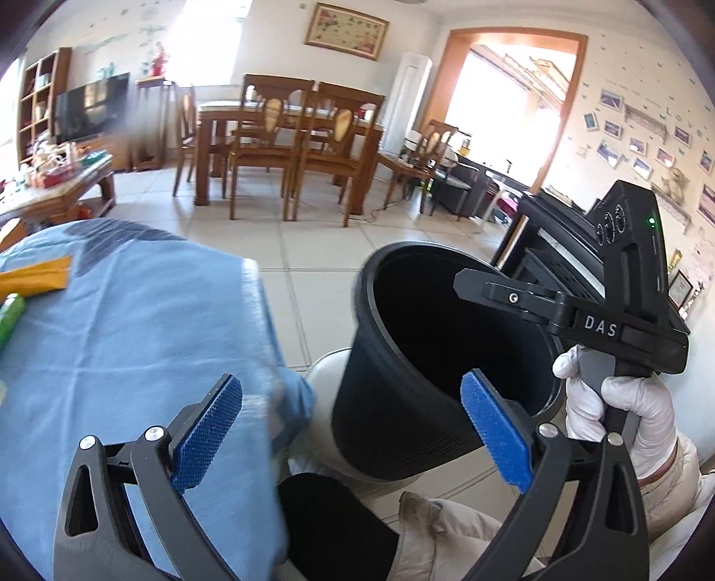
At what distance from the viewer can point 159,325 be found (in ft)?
0.56

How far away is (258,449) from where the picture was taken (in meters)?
0.13

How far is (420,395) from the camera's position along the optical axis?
0.18 metres

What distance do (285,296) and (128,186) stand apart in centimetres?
221.4

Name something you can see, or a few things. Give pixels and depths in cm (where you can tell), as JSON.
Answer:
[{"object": "blue cloth", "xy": [133, 335], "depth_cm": 15.7}, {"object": "dark piano", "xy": [558, 250]}, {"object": "black bin", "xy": [384, 402]}, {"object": "yellow wrapper", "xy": [35, 279]}]

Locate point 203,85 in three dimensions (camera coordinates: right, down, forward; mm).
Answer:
(-1797, -2569, 2210)

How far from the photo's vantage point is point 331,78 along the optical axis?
8.648 feet

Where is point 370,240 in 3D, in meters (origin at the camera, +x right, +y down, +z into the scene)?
(0.128, -0.418, 1.970)

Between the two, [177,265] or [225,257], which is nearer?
[177,265]

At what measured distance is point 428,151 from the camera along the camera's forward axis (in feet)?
8.35

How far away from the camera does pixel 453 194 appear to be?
9.336 ft

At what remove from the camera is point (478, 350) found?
40.0 centimetres

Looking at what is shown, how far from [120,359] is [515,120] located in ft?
16.64

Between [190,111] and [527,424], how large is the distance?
8.568 ft

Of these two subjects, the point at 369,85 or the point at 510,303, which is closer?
the point at 510,303

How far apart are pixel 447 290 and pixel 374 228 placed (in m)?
1.85

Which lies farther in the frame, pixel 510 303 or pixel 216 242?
pixel 216 242

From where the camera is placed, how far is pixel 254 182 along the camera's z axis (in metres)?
2.35
